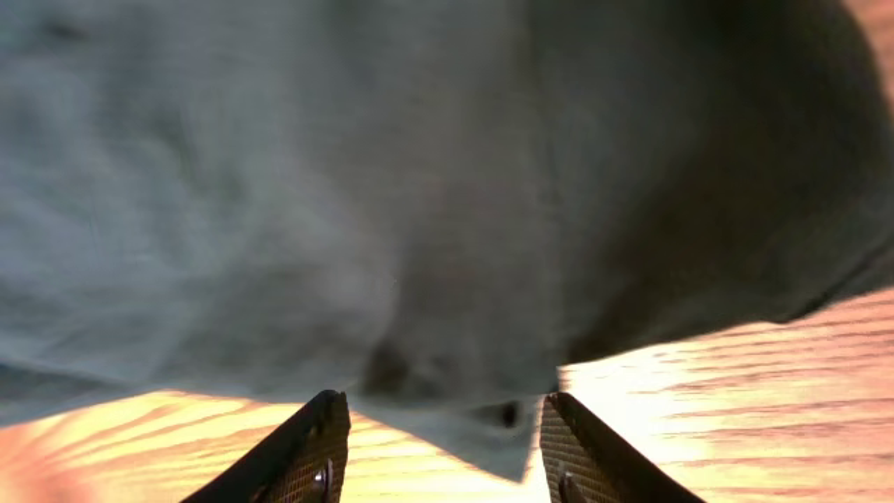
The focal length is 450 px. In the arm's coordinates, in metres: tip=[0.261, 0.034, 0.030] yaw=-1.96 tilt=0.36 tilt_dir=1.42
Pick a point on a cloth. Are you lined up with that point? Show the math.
Cloth: pixel (563, 123)
Where the gripper would land: (494, 302)
Error right in the image ≈ 0.013 m
Error up in the image ≈ 0.052 m
Image right, in the arm's axes = (cos(yaw), sin(yaw)) = (cos(-1.96), sin(-1.96)) = (-0.379, -0.925)
Image up, in the arm's axes = (-sin(yaw), cos(yaw)) = (0.925, -0.379)
Move = error right × image right + error up × image up = 0.013 × (-0.379, -0.925) + 0.052 × (0.925, -0.379) = (0.043, -0.032) m
New position = tip + move = (0.261, 0.034) + (0.043, -0.032) = (0.304, 0.002) m
Length of the move = √(0.043² + (-0.032)²) = 0.054 m
Lined up (within 0.02 m)? 0.054 ≥ 0.02, so no
